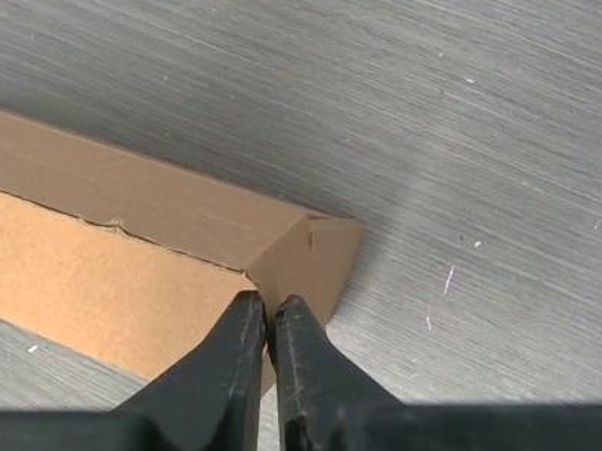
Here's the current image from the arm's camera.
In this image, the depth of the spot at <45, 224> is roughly 193 millimetres.
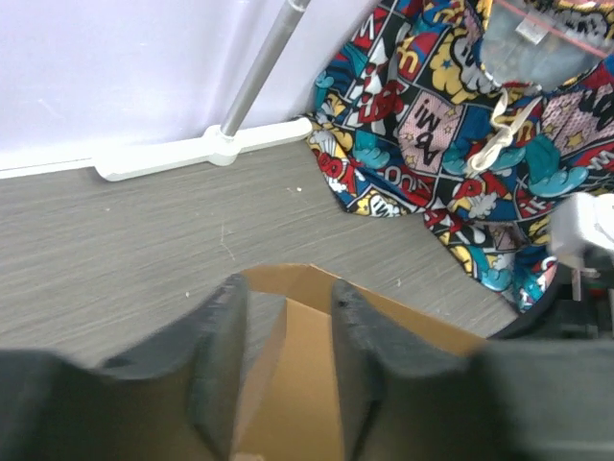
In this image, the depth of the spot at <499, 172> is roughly 657 millimetres.
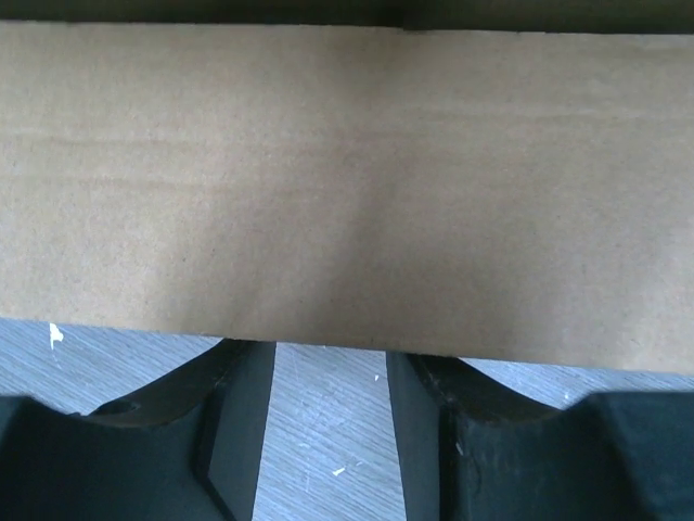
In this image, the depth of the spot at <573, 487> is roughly 39 millimetres.
